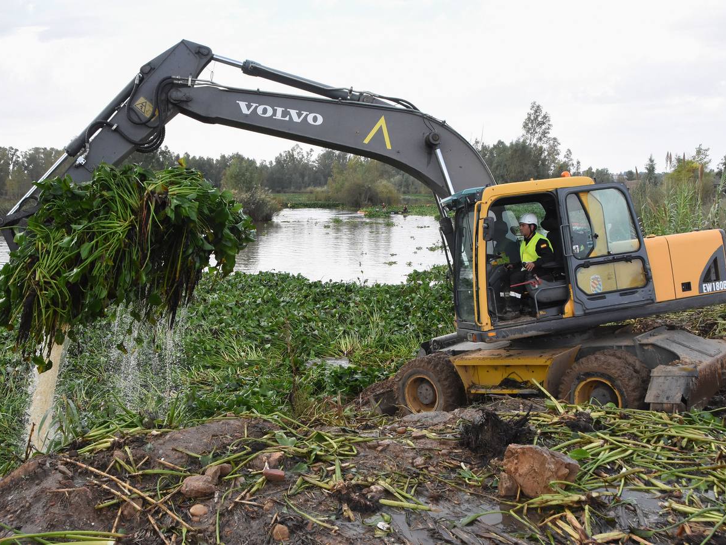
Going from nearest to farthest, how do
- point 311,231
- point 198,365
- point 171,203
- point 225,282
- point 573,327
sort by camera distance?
point 171,203, point 573,327, point 198,365, point 225,282, point 311,231

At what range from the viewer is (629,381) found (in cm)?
614

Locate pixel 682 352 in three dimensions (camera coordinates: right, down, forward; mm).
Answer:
(2983, 744, 6397)

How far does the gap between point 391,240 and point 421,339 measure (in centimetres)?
2273

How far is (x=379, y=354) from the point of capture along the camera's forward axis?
9.94m

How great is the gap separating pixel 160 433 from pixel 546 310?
13.0 feet

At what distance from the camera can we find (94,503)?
12.3 feet

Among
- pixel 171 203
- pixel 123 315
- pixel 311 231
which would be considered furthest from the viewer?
pixel 311 231

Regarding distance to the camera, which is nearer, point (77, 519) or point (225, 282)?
point (77, 519)

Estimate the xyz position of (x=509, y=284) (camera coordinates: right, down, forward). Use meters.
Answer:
(1.49, 0.13, 6.93)

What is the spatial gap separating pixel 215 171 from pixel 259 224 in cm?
3101

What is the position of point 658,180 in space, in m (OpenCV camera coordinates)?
(7.97, -2.47, 18.43)

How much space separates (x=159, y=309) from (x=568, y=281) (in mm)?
3867

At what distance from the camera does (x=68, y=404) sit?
4.57m

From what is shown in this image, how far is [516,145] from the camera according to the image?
38.0m

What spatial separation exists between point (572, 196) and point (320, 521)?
4348 mm

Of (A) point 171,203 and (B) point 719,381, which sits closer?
(A) point 171,203

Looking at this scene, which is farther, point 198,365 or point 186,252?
point 198,365

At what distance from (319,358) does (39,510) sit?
6.50m

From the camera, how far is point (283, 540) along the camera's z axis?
11.2 feet

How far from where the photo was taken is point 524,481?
3.87 metres

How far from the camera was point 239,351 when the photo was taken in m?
9.57

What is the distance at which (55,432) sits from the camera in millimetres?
4509
